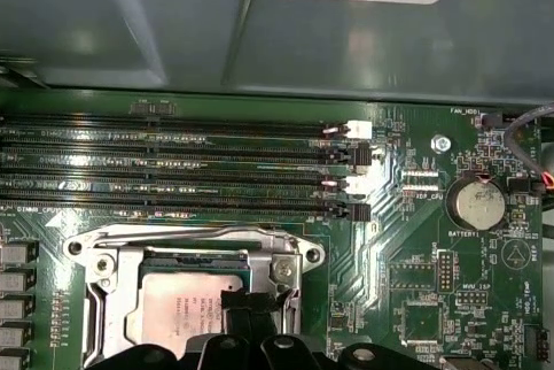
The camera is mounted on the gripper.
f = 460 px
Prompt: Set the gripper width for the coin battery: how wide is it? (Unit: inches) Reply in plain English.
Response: About 0.9 in across.

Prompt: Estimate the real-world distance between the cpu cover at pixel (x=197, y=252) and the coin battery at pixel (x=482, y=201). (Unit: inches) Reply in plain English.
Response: My estimate is 4.5 in.

